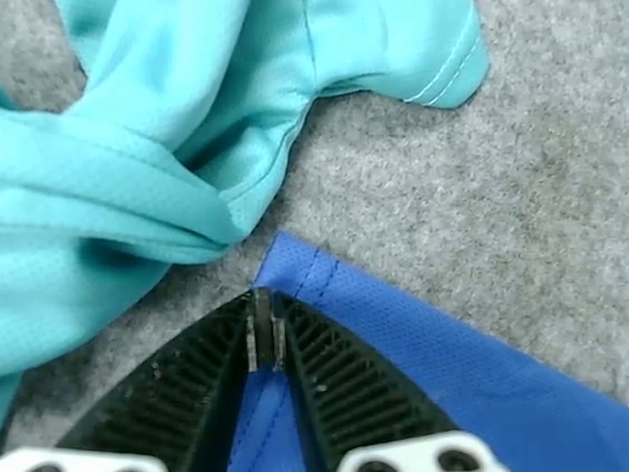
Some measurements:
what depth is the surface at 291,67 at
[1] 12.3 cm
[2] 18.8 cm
1
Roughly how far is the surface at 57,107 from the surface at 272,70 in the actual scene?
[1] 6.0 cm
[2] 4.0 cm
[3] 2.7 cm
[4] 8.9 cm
1
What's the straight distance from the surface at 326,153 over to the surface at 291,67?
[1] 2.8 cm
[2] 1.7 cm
1
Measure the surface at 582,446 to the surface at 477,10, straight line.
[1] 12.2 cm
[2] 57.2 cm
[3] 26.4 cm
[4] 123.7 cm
1
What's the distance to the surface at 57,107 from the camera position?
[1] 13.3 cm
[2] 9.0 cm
1
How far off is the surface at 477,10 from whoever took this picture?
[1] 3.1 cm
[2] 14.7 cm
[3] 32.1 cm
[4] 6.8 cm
2
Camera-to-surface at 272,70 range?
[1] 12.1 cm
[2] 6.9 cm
1
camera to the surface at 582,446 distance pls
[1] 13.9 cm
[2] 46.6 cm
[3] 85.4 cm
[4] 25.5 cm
1
